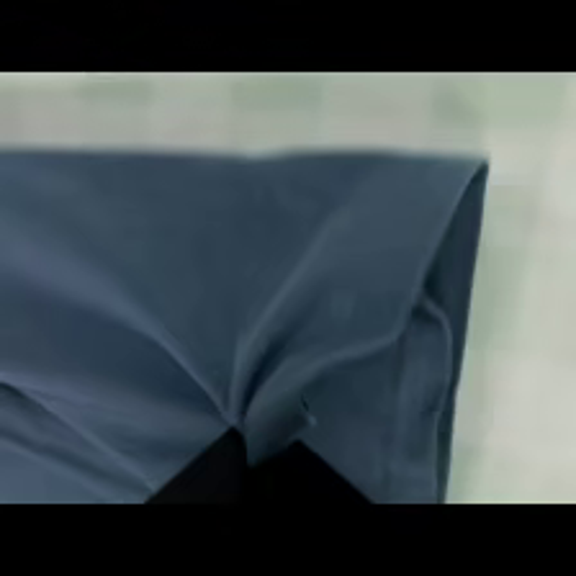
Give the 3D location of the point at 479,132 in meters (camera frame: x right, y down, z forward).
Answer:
(0.075, -0.061, 0.193)

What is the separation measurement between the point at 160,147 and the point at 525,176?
0.475 ft

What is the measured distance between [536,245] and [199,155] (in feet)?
0.435

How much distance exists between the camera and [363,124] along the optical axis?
210 millimetres

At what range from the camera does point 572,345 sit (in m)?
0.201

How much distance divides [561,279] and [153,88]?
0.572 feet

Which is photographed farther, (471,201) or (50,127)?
(50,127)

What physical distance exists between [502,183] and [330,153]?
61 millimetres

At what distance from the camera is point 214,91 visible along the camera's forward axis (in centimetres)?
23.4

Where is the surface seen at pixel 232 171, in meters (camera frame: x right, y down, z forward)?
(-0.007, -0.060, 0.237)

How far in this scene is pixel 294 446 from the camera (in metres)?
0.168

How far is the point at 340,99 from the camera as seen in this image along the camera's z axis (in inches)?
8.32

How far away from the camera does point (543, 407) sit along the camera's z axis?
21.3cm

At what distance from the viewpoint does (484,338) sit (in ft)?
0.704

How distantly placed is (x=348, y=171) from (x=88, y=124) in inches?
5.02

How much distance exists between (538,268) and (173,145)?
5.93 inches

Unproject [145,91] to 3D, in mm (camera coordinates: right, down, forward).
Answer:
(-44, -97, 250)

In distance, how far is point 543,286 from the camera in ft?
0.653

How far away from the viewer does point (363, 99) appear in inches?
8.16
